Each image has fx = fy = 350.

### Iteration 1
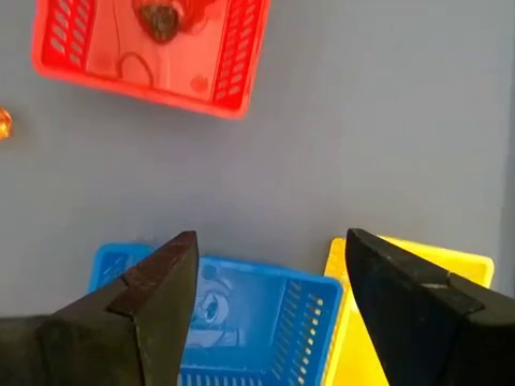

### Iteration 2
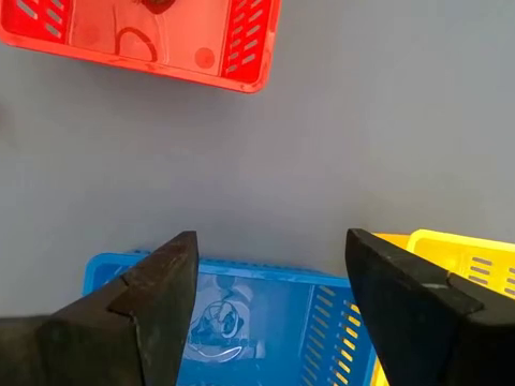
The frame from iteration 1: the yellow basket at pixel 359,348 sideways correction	right 9.4cm
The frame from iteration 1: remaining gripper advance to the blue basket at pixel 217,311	11.7cm
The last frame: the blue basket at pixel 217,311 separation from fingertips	12.9cm
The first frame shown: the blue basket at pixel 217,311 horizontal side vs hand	left
